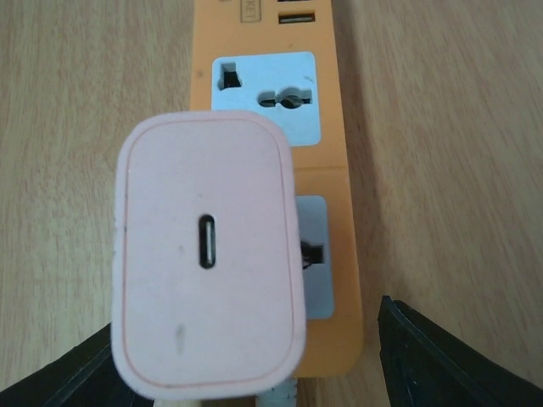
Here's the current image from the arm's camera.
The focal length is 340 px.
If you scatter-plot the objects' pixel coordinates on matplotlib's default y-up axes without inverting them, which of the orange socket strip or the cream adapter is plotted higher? the cream adapter
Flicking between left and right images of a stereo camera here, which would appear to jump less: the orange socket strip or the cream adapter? the orange socket strip
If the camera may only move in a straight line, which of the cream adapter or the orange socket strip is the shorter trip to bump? the cream adapter
